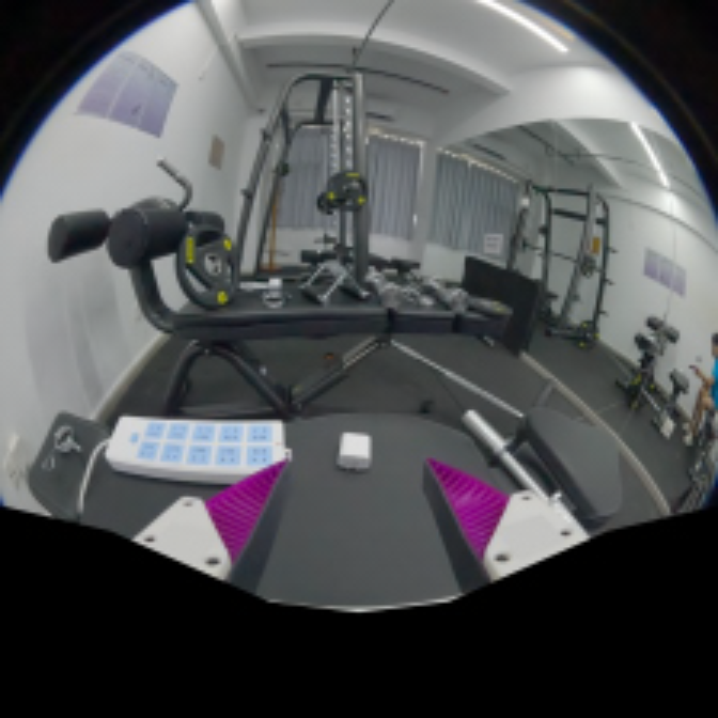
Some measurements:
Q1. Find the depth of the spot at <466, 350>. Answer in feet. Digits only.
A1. 7.3

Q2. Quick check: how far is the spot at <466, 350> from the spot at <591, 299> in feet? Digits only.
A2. 10.5

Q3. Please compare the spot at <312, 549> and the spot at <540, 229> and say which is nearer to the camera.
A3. spot at <312, 549>

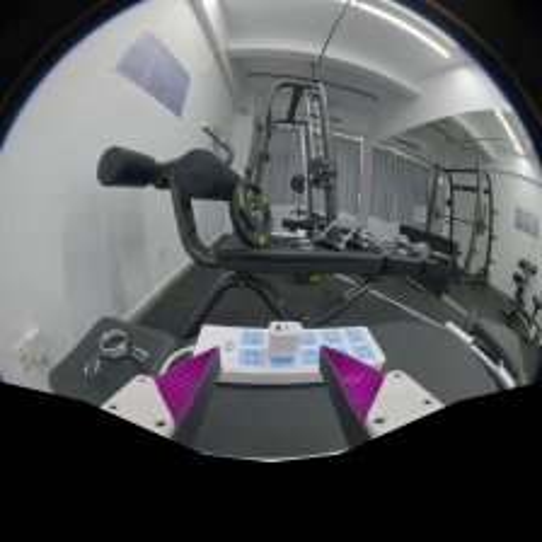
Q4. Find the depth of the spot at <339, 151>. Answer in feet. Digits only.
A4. 12.7

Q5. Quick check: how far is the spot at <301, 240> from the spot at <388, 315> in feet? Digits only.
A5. 4.0

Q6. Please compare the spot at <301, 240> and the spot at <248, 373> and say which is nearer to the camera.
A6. spot at <248, 373>

